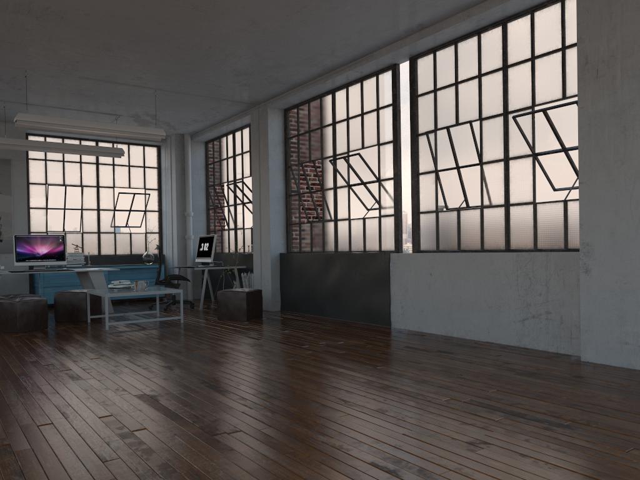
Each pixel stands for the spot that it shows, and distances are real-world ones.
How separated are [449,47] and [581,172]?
231 centimetres

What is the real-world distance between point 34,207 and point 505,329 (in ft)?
28.6

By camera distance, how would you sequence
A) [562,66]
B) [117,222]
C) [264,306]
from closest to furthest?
[562,66], [264,306], [117,222]

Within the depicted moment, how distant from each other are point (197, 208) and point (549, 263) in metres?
7.73

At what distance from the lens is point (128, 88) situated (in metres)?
7.79

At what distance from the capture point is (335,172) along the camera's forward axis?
7.72 metres

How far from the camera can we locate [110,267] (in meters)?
10.3

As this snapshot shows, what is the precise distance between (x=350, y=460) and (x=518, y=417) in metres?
1.12

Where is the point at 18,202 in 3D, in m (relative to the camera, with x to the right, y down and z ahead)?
(-5.32, -0.94, 9.77)

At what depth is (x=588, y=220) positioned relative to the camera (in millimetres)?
4457

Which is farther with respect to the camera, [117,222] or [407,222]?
[407,222]

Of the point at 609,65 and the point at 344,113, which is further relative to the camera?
the point at 344,113

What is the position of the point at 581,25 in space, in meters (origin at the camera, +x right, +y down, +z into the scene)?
(2.11, -1.86, 4.47)

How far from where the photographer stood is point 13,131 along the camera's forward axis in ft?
31.9

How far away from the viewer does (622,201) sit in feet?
13.9

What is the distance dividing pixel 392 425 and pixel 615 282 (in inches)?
95.3

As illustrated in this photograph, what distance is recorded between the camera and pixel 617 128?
167 inches

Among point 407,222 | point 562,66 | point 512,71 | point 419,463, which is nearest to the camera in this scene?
point 419,463

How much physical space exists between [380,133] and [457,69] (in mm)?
1337

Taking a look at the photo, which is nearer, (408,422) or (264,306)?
(408,422)

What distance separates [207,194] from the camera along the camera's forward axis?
11.2 meters

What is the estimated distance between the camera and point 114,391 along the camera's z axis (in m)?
3.81

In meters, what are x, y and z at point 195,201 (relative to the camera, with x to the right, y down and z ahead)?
(-2.49, -1.08, 11.12)
